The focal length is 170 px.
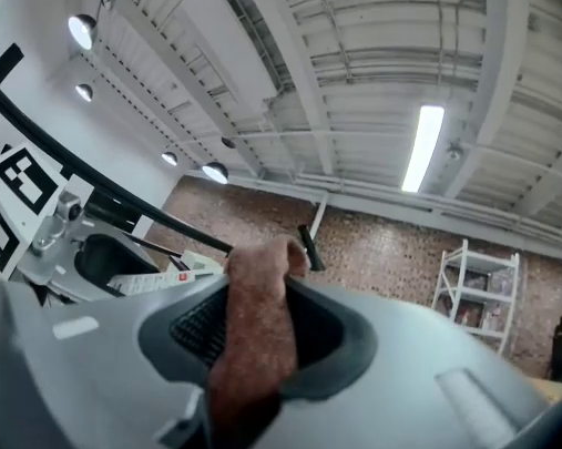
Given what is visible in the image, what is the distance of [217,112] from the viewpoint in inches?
98.17

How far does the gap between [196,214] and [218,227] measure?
112.9 centimetres

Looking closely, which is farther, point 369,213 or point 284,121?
point 369,213

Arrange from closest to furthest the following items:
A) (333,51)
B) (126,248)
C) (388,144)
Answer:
(126,248) → (333,51) → (388,144)

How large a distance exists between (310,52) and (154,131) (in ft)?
17.39

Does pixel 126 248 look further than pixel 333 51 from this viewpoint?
No

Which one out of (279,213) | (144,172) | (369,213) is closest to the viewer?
(369,213)

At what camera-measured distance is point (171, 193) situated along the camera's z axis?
519.5cm

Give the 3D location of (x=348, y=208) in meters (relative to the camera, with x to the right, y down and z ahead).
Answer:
(1.243, -0.261, 2.998)

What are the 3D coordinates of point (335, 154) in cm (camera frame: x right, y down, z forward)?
(94.1, -114.5, 261.5)

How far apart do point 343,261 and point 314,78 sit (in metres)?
2.64

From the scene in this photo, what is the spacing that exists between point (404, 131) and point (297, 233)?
2366mm

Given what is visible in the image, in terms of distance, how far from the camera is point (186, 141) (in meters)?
3.68

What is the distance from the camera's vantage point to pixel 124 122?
3.04 m

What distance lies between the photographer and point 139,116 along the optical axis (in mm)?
3305

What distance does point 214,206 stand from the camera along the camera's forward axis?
436.7 centimetres

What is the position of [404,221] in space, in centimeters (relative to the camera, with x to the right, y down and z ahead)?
(206.7, 0.7, 254.7)

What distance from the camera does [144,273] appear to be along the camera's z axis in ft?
0.55

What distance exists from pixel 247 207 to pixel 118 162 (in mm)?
4291

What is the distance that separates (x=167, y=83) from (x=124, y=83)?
1.33 meters

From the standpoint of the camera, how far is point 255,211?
3.80 metres

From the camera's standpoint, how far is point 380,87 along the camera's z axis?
51.45 inches
